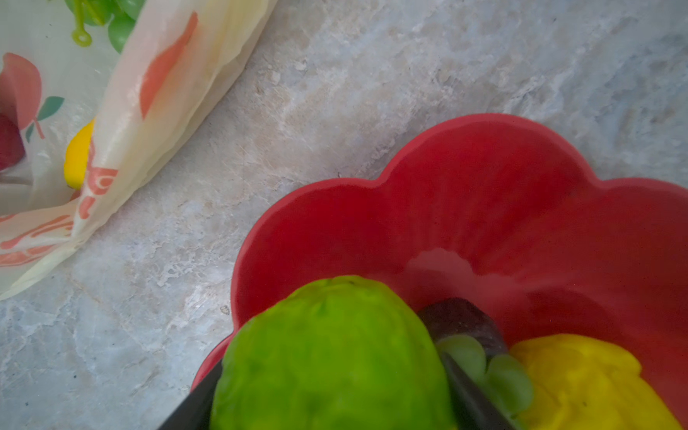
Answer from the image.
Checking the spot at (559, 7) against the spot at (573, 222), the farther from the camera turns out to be the spot at (559, 7).
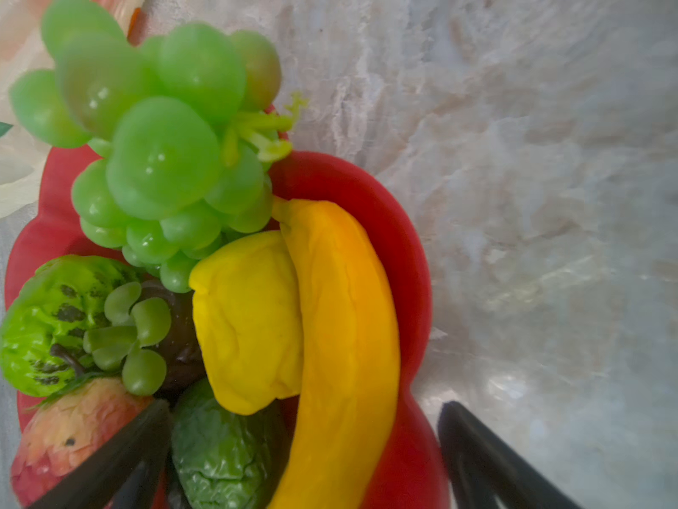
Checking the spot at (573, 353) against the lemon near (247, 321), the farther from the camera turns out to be the spot at (573, 353).
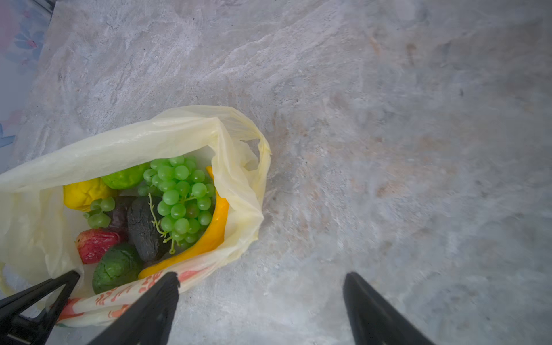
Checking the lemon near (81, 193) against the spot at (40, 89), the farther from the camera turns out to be the spot at (40, 89).
